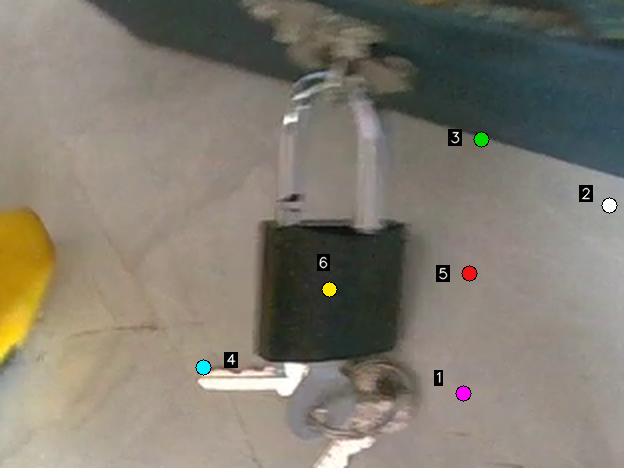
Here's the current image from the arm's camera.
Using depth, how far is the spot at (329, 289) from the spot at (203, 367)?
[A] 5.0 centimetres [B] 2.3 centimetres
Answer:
[A] 5.0 centimetres
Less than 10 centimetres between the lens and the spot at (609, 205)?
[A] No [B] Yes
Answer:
[A] No
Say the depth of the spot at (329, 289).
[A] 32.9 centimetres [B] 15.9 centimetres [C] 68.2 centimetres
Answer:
[B] 15.9 centimetres
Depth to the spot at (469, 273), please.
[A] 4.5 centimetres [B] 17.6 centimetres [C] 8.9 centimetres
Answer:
[B] 17.6 centimetres
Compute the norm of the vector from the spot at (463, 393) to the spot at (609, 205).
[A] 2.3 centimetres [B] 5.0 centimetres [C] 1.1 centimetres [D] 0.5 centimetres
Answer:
[B] 5.0 centimetres
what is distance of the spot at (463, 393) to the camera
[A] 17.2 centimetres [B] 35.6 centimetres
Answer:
[A] 17.2 centimetres
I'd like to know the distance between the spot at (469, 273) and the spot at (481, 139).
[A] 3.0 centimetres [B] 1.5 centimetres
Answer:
[A] 3.0 centimetres
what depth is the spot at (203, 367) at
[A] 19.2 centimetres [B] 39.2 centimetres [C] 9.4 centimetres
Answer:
[A] 19.2 centimetres
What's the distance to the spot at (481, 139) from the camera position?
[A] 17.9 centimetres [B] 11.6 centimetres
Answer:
[A] 17.9 centimetres
